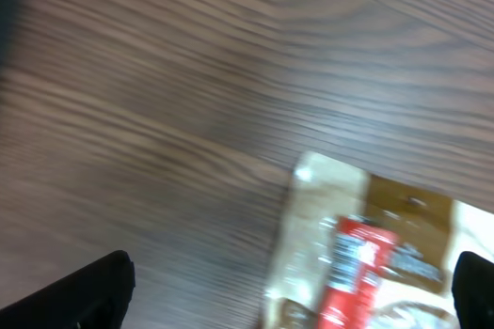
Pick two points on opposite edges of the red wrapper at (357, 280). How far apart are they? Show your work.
Physical span ≈ 3.0 cm
Opposite edges: (331, 272), (378, 287)
Span in pixels = sqrt((378 - 331)^2 + (287 - 272)^2) = 49 px
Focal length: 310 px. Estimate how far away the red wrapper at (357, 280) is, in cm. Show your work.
Depth = focal length * physical span / span in pixels = 310 * 3.0 / 49 = 19.0 cm
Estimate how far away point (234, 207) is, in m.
0.206
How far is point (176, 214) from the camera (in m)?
0.205
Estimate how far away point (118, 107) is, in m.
0.195
